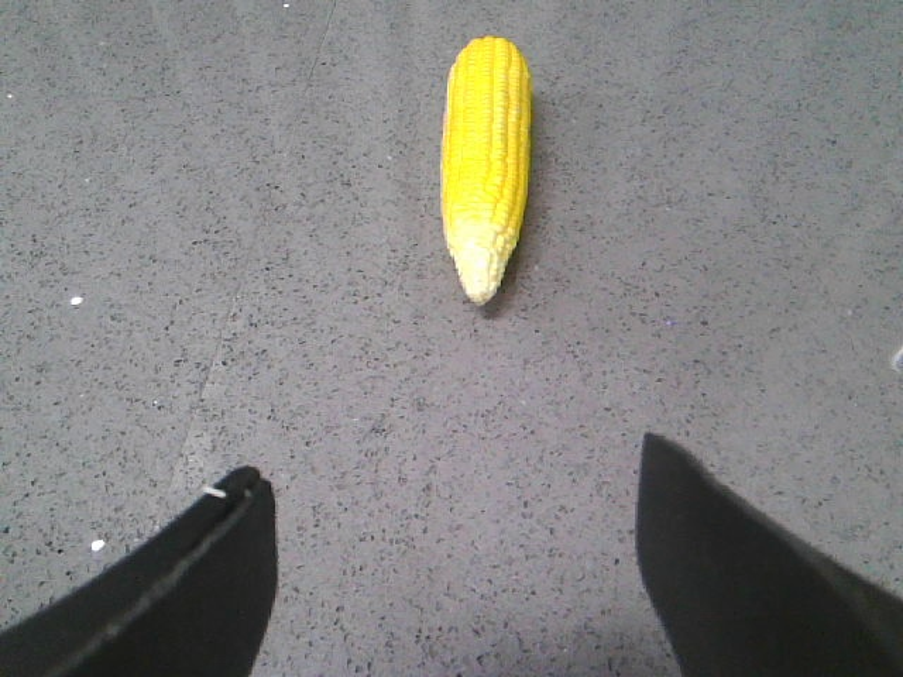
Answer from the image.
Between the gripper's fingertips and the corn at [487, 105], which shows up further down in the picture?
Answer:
The gripper's fingertips.
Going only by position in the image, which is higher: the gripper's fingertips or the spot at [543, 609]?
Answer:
The gripper's fingertips.
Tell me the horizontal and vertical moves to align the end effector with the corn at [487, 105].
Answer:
Right: 0.02 metres and up: 0.05 metres.
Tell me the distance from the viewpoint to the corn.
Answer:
Approx. 0.38 metres.
